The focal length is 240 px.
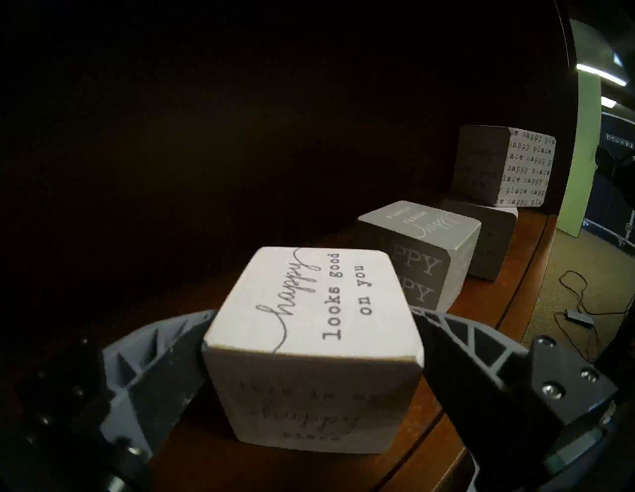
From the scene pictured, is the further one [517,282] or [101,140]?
[517,282]

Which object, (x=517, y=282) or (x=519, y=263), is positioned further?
(x=519, y=263)

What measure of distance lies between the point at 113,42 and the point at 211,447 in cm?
32.2

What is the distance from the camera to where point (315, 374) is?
0.248ft

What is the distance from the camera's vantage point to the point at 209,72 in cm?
22.5

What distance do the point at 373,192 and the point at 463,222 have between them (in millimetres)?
279

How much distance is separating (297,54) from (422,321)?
1.088ft

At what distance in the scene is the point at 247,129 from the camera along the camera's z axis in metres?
0.27

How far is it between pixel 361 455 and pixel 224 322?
9.7 cm

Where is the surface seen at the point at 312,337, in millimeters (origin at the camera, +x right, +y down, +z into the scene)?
(-1, 31, 78)

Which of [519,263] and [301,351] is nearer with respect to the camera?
[301,351]

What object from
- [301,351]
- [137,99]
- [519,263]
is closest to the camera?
[301,351]

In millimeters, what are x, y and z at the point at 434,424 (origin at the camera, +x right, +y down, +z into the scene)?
(65, 98, 115)

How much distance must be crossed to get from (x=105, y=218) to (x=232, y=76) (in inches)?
7.85

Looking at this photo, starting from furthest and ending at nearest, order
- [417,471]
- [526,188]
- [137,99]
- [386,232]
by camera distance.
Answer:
[526,188], [137,99], [386,232], [417,471]

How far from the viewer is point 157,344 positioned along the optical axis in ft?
0.23

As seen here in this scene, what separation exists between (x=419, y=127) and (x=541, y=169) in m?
0.31

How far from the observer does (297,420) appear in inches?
3.52

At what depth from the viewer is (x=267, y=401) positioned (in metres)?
0.08

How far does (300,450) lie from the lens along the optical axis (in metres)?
0.11

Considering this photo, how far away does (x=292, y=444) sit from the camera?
0.334ft

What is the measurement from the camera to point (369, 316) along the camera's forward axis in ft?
0.29

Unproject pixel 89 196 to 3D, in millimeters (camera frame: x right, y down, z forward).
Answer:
(-217, -47, 196)
